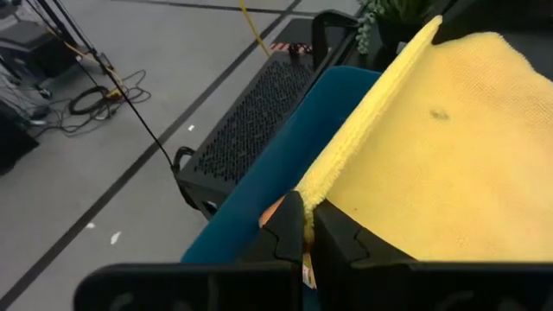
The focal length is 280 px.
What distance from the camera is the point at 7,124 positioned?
1.683 metres

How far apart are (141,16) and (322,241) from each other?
3.565 m

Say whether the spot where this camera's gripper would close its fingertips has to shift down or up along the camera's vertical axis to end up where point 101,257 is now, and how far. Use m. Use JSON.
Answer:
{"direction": "down", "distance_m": 0.433}

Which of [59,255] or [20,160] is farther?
[20,160]

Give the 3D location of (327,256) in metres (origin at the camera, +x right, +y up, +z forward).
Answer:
(0.013, -0.026, 0.073)

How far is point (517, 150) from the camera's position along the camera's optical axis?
0.167m

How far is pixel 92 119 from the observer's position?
6.359 feet

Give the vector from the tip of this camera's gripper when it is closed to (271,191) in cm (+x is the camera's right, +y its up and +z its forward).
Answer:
(-1.6, -1.0, 13.4)

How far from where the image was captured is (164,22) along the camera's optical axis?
2.771m

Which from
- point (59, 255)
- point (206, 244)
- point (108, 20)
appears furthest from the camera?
point (108, 20)

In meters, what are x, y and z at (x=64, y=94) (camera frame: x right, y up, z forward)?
(-1.705, 0.507, 2.199)

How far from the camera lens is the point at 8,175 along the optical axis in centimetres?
170.4

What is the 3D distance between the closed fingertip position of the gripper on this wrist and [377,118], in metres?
0.069

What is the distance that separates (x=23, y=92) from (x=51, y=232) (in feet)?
4.694

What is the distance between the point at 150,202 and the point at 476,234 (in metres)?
1.484

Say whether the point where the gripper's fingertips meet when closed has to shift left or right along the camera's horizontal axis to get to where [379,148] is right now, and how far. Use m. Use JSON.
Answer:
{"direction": "right", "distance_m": 0.042}

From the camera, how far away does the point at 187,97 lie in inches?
75.92

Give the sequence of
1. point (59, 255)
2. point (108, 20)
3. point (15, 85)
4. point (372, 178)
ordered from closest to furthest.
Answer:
point (372, 178), point (59, 255), point (15, 85), point (108, 20)

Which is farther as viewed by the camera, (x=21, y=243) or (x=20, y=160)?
(x=20, y=160)

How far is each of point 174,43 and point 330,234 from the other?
276.9 cm

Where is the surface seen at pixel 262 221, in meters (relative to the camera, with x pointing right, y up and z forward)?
(-0.014, -0.053, 0.234)

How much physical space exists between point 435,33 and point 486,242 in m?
0.141

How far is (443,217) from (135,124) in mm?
1993

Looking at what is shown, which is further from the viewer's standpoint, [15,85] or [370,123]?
[15,85]

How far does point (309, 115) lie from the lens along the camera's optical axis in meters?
0.269

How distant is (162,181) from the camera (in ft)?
4.875

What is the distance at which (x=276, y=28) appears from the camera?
91.95 inches
